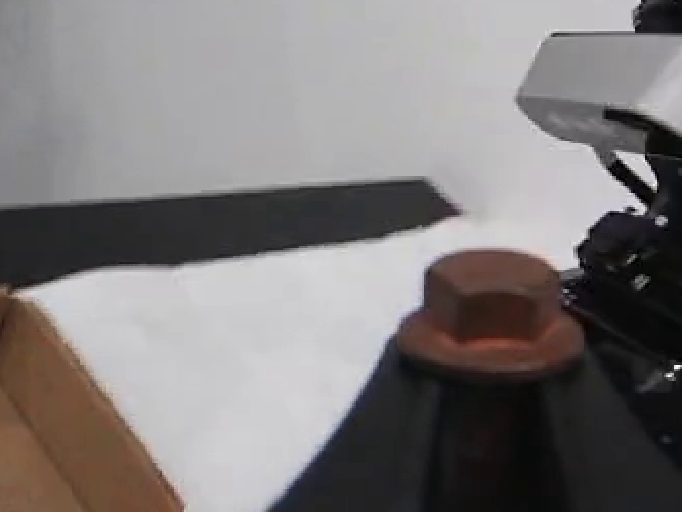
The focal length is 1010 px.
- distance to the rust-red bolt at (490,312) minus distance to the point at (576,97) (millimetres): -150
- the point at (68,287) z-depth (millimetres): 615
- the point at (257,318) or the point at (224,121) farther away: point at (224,121)
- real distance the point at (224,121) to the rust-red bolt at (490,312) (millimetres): 1061
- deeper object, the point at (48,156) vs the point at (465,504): point at (48,156)
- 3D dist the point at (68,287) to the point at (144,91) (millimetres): 637
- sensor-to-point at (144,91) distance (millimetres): 1211
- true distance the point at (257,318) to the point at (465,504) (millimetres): 582
